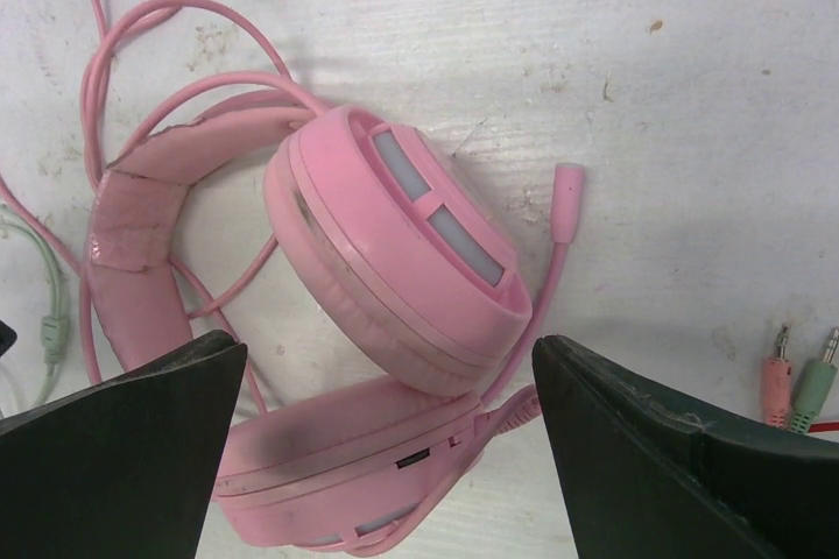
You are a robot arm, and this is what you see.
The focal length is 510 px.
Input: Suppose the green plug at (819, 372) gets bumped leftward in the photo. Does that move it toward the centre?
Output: yes
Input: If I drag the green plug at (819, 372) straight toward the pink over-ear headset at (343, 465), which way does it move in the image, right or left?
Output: left
